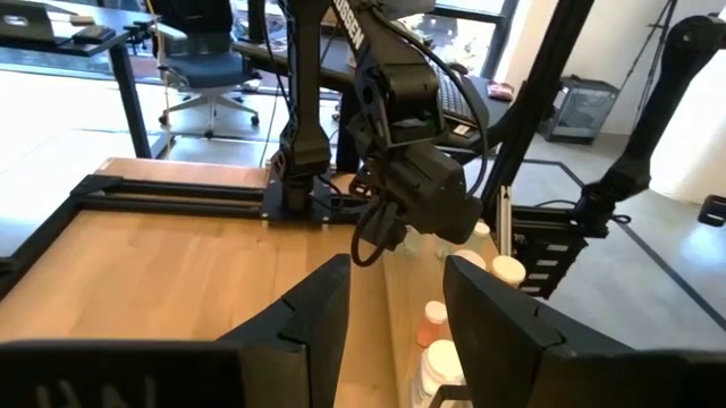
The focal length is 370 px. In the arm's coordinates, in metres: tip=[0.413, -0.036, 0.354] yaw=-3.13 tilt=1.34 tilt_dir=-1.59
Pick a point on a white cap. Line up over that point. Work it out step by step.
White cap: pixel (507, 268)
Where the gripper would land: below the image
Offset right in the image ≈ 0.215 m
Offset up in the image ≈ 0.289 m
Image right, in the arm's axes = (cos(yaw), sin(yaw)) = (cos(-3.13), sin(-3.13)) = (-1.000, -0.012)
Image up, in the arm's axes = (-sin(yaw), cos(yaw)) = (0.012, -1.000)
Move = offset right × image right + offset up × image up = 0.215 × (-1.000, -0.012) + 0.289 × (0.012, -1.000) = (-0.212, -0.292) m
Goal = tip + move = (0.413, -0.036) + (-0.212, -0.292) = (0.201, -0.328) m
Distance to move = √((-0.212)² + (-0.292)²) = 0.361 m
Lined up before moving (within 0.02 m)? 0.361 ≥ 0.02, so no
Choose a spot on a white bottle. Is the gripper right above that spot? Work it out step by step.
White bottle: pixel (439, 372)
Where the gripper would land: below the image
Offset right in the image ≈ 0.091 m
Offset up in the image ≈ 0.120 m
Image right, in the arm's axes = (cos(yaw), sin(yaw)) = (cos(-3.13), sin(-3.13)) = (-1.000, -0.012)
Image up, in the arm's axes = (-sin(yaw), cos(yaw)) = (0.012, -1.000)
Move = offset right × image right + offset up × image up = 0.091 × (-1.000, -0.012) + 0.120 × (0.012, -1.000) = (-0.090, -0.121) m
Goal = tip + move = (0.413, -0.036) + (-0.090, -0.121) = (0.323, -0.157) m
Distance to move = √((-0.090)² + (-0.121)²) = 0.151 m
Lined up (within 0.02 m)? 0.151 ≥ 0.02, so no
